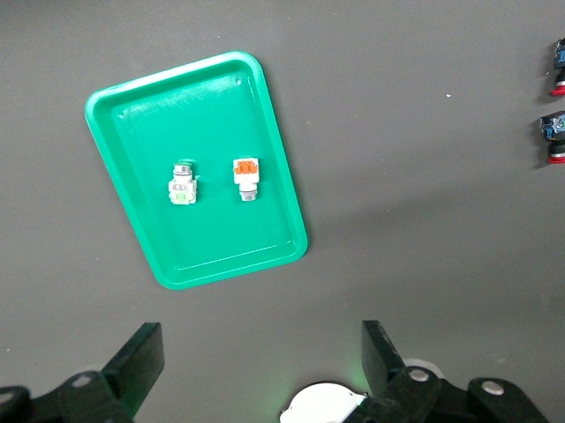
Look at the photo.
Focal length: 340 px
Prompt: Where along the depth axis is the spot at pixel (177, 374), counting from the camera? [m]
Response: 0.678 meters

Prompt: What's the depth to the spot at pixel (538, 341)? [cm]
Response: 66.5 centimeters

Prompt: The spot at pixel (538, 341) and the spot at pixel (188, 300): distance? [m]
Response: 0.680 meters

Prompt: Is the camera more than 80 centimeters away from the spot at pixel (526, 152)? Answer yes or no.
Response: no

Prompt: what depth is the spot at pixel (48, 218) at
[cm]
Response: 56.8 centimeters

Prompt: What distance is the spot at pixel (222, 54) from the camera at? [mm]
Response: 492 millimeters

